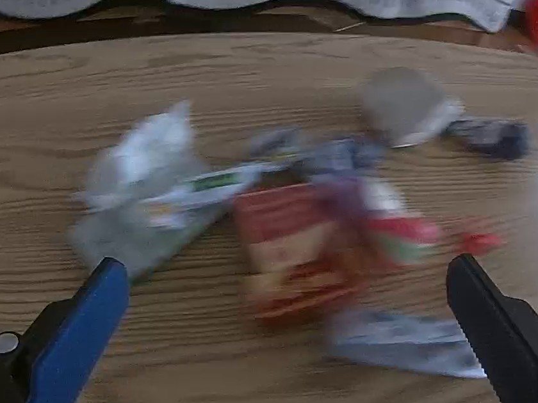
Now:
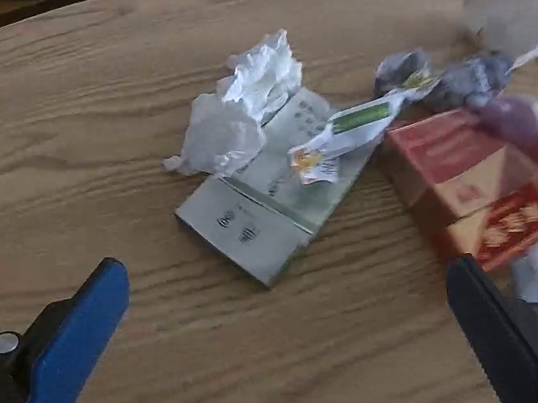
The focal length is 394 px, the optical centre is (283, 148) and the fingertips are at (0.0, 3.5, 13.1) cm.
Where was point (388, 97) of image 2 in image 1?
[244, 167]
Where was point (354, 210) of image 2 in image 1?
[198, 253]
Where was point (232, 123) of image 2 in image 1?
[119, 173]
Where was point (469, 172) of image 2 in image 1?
[289, 237]
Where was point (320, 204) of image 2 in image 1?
[167, 244]
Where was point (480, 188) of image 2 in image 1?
[291, 252]
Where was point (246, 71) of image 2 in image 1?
[143, 134]
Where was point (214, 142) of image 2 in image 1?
[103, 185]
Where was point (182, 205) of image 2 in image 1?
[70, 228]
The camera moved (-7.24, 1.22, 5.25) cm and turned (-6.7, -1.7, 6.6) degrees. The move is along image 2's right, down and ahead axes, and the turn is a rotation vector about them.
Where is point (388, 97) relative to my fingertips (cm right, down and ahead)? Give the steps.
Match in image 1: (244, 167)
Lens distortion: small
With the camera's turn undone = (244, 167) rotated by (6.7, 1.7, -6.6) degrees = (256, 125)
Shift in x = 256 − 388 = -132 px
Pixels from centre = 256 − 283 = -27 px
Depth = (focal length × move right − pixels from centre × move ahead) / shift = (394 × (-7.24) − (-27) × 5.25) / (-132) = (-2852.56 − (-141.75)) / (-132) = -2710.81 / (-132) = 20.5 cm
Right of the camera = (x − centre x) × depth / focal length = (388 − 283) × 20.5 / 394 = 5.5 cm
Down from the camera = (y − centre y) × depth / focal length = (97 − 148) × 20.5 / 394 = -2.7 cm
Offset = (right, down, depth) − fingertips = (5.5, -2.7, 20.5) − (0.0, 3.5, 13.1) = (5.5, -6.2, 7.4) cm
Would closing now pinch that exact spot? no
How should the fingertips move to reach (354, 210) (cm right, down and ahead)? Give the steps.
Match in image 1: (198, 253)
Lens distortion: small
With the camera's turn undone = (198, 253) rotated by (6.7, 1.7, -6.6) degrees = (222, 213)
Shift in x = 222 − 354 = -132 px
Pixels from centre = 222 − 283 = -61 px
Depth = (focal length × move right − pixels from centre × move ahead) / shift = (394 × (-7.24) − (-61) × 5.25) / (-132) = (-2852.56 − (-320.25)) / (-132) = -2532.31 / (-132) = 19.2 cm
Right of the camera = (x − centre x) × depth / focal length = (354 − 283) × 19.2 / 394 = 3.5 cm
Down from the camera = (y − centre y) × depth / focal length = (210 − 148) × 19.2 / 394 = 3.0 cm
Offset = (right, down, depth) − fingertips = (3.5, 3.0, 19.2) − (0.0, 3.5, 13.1) = (3.5, -0.5, 6.1) cm
Would closing now pinch that exact spot? no
